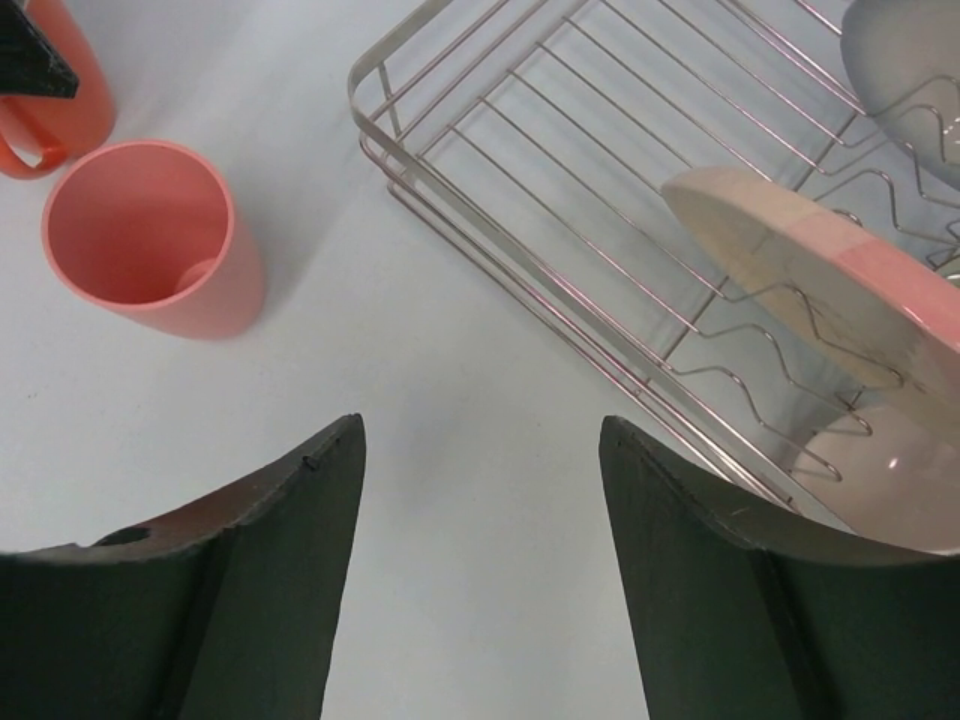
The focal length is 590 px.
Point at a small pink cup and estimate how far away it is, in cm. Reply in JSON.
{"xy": [143, 233], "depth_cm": 29.8}
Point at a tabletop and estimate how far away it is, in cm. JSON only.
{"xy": [450, 495], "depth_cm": 33.4}
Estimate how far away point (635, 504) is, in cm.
11.8
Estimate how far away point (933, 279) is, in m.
0.177
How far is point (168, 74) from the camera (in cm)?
37.5
